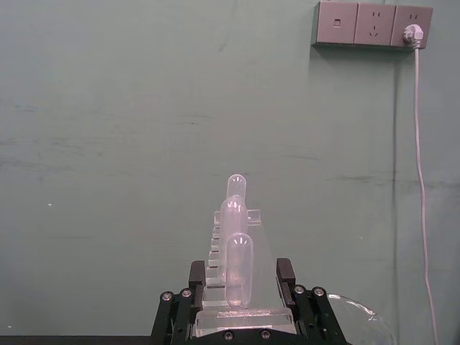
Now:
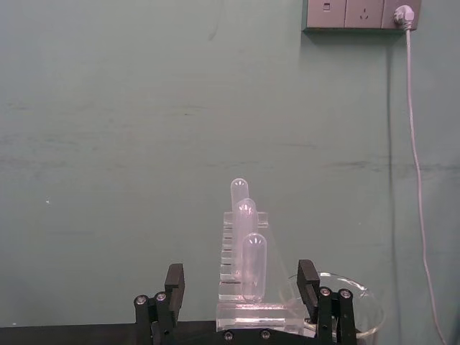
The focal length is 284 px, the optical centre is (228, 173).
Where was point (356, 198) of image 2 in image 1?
[360, 212]
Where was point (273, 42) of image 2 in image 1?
[282, 55]
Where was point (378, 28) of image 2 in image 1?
[387, 45]
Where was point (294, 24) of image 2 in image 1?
[304, 38]
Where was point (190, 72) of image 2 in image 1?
[199, 81]
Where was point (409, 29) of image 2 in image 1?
[418, 48]
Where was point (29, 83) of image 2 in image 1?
[37, 85]
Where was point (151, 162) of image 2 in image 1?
[155, 169]
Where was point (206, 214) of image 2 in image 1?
[209, 223]
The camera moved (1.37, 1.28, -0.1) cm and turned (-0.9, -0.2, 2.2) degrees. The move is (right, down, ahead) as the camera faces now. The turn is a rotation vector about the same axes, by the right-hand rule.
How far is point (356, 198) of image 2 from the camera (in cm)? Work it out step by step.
Match in image 1: (360, 212)
Lens distortion: small
With the camera's turn undone = (360, 212) rotated by (0.9, 0.2, -2.2) degrees = (362, 202)
Shift in x = 362 - 356 = 6 px, too small to triangulate
Depth ≈ 73.3 cm
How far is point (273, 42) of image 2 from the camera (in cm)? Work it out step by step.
Match in image 1: (282, 55)
Lens distortion: small
With the camera's turn undone = (282, 55) rotated by (0.9, 0.2, -2.2) degrees = (279, 48)
Shift in x = 279 - 273 = 6 px, too small to triangulate
Depth ≈ 65.1 cm
